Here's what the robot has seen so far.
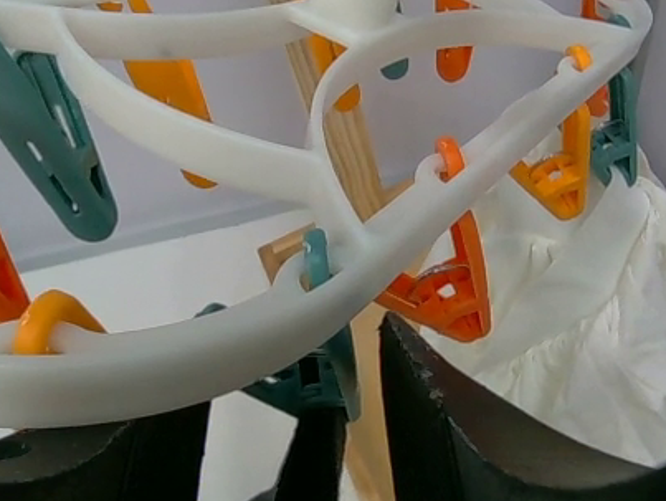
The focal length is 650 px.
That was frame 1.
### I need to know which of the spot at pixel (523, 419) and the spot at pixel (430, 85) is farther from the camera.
The spot at pixel (430, 85)

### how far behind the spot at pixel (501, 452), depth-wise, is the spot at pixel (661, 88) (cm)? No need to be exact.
55 cm

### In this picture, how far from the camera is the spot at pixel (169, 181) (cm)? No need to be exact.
76 cm

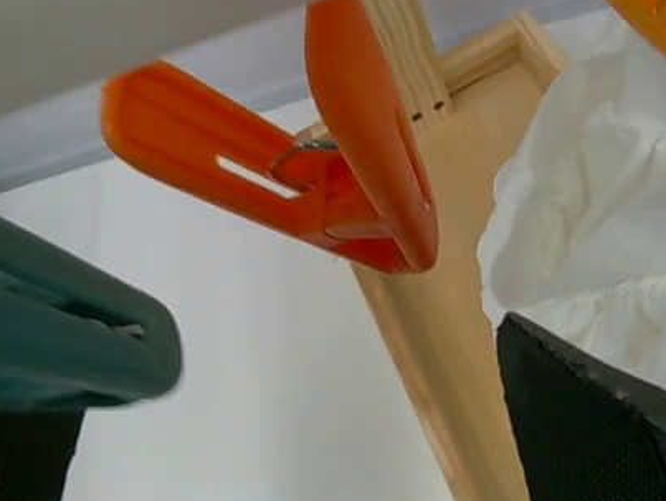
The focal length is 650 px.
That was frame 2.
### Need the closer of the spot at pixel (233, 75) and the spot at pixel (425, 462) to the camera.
The spot at pixel (425, 462)

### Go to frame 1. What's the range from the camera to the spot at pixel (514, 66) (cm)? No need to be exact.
68 cm

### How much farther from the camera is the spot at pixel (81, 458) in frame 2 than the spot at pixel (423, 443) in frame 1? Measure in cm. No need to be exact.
51 cm

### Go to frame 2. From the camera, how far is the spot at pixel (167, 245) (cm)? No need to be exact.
67 cm

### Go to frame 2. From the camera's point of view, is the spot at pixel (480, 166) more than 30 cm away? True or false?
True

